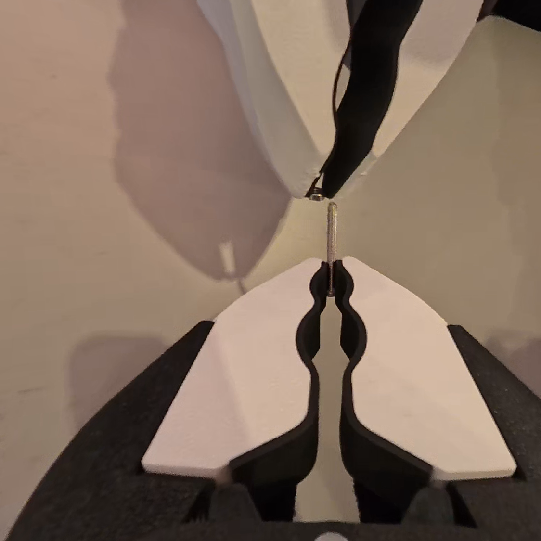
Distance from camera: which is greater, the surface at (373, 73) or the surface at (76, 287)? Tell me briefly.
The surface at (76, 287) is further.
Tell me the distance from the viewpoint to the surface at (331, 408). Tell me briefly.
Around 24.7 centimeters.
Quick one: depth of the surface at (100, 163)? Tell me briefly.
The surface at (100, 163) sits about 23.6 centimeters away.
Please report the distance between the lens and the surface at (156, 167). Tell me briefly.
It's about 24.0 centimeters away.
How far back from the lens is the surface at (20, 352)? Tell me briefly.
The depth is 22.8 centimeters.
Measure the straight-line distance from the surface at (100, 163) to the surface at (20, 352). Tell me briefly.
Around 10.9 centimeters, point to point.
